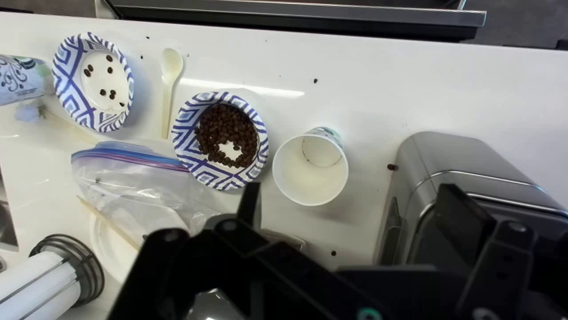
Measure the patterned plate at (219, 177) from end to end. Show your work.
Actual span ≈ 15.0 cm
Endpoints: (186, 102), (256, 176)
Span in pixels = √((256 − 186)² + (176 − 102)²) = 102 px
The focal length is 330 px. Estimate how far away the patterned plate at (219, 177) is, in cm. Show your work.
Depth = focal length × actual span / span in pixels = 330 × 15.0 / 102 = 48.5 cm
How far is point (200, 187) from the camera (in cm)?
53.9
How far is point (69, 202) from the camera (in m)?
0.65
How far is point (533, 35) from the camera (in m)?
1.14
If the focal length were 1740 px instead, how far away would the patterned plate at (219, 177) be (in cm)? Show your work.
Depth = focal length × actual span / span in pixels = 1740 × 15.0 / 102 = 255.9 cm
